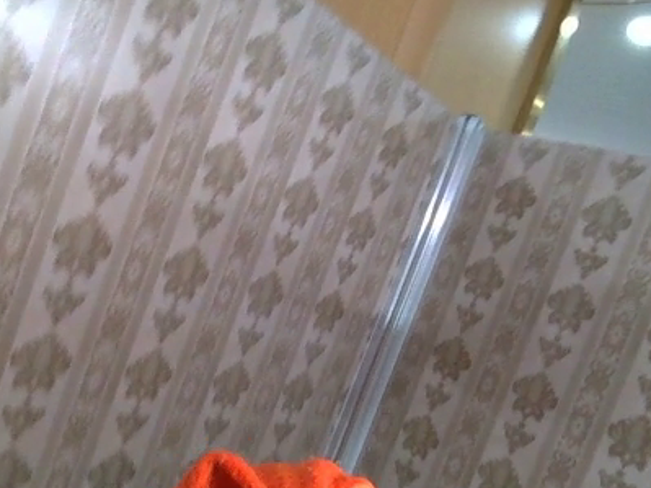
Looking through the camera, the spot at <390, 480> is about 101.2 cm away.
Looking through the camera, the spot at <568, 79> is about 261.2 cm away.
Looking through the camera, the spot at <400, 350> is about 106.0 cm away.
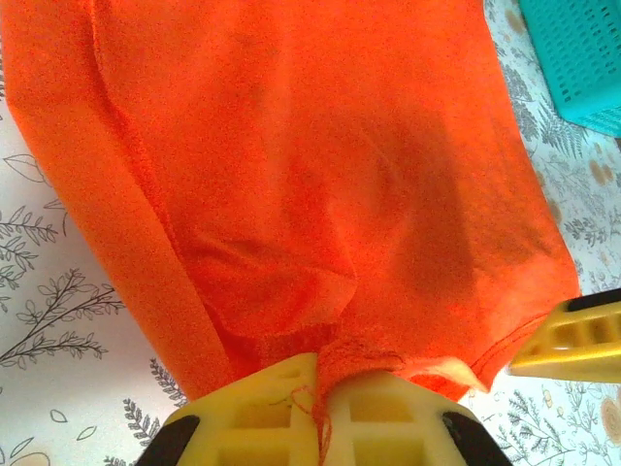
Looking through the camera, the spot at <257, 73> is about 22.7 cm away.
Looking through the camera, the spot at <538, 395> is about 30.4 cm away.
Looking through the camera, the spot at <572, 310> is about 16.5 cm away.
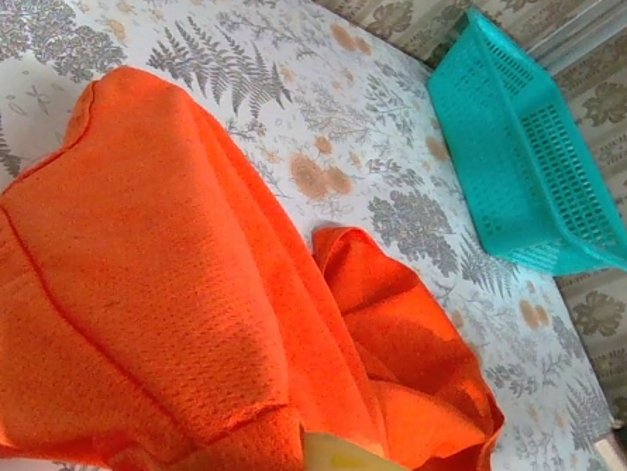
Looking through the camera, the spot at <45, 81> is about 34.1 cm away.
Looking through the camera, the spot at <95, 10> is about 40.1 cm away.
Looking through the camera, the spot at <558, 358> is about 69.0 cm away.
